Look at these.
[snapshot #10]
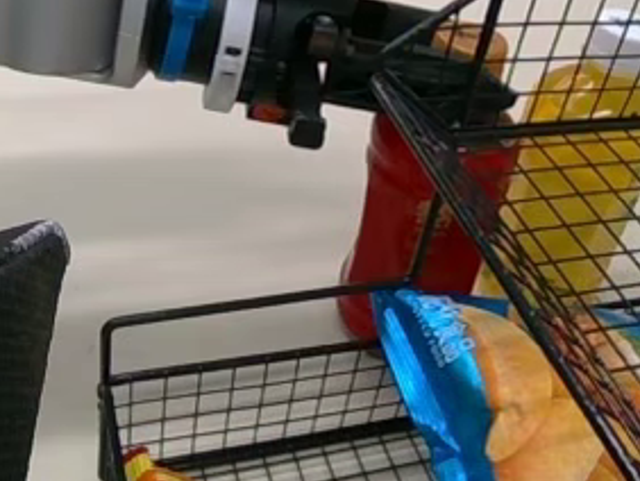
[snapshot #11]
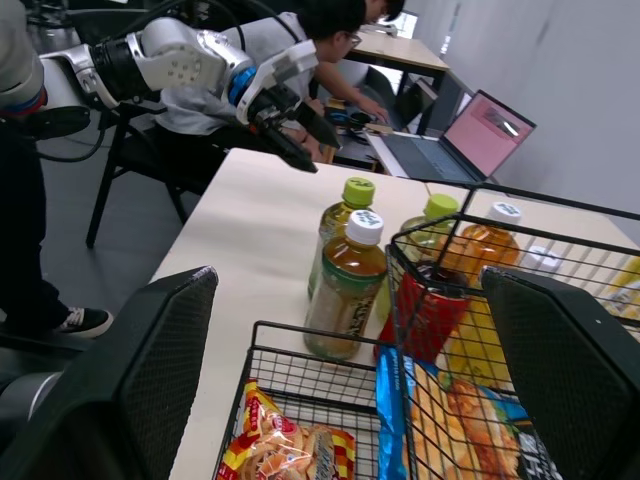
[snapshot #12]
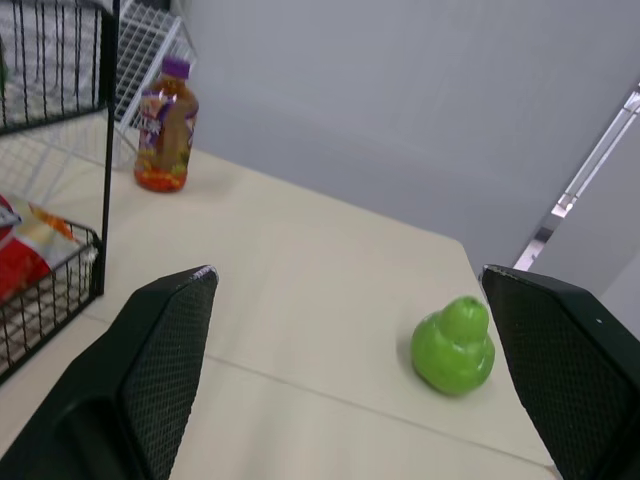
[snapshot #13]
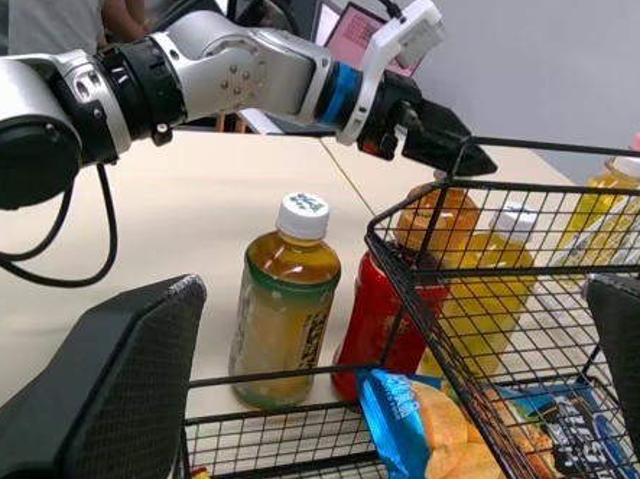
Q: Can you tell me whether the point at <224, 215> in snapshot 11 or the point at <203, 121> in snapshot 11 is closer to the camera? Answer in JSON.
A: {"estimate": "point at <224, 215> in snapshot 11"}
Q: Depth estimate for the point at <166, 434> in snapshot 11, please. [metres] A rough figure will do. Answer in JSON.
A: {"estimate_m": 0.07}
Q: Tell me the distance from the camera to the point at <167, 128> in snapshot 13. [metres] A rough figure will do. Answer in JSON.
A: {"estimate_m": 0.35}
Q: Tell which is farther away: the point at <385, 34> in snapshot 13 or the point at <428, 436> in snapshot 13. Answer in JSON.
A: {"estimate": "point at <385, 34> in snapshot 13"}
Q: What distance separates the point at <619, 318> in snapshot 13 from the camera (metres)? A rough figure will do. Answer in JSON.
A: {"estimate_m": 0.09}
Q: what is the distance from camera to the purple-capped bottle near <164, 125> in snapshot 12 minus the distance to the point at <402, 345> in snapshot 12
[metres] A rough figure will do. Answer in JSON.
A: {"estimate_m": 0.06}
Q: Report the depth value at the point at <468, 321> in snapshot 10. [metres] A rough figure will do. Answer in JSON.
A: {"estimate_m": 0.31}
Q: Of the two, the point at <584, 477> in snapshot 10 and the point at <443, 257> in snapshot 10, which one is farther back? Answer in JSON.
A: {"estimate": "point at <443, 257> in snapshot 10"}
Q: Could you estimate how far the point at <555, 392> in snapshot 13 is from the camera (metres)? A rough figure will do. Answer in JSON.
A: {"estimate_m": 0.34}
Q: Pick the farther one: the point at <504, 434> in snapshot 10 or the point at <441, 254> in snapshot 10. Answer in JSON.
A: {"estimate": "point at <441, 254> in snapshot 10"}
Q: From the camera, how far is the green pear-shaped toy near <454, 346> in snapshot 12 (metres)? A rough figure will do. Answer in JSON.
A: {"estimate_m": 0.31}
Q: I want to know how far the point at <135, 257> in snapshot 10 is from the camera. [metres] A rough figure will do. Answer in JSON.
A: {"estimate_m": 0.43}
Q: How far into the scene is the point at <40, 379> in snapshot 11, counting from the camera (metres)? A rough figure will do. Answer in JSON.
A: {"estimate_m": 0.38}
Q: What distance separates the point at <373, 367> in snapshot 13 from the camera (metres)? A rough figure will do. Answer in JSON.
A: {"estimate_m": 0.33}
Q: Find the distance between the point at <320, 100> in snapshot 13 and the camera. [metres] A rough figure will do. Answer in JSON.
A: {"estimate_m": 0.39}
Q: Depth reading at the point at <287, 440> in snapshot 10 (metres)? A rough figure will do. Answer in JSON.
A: {"estimate_m": 0.36}
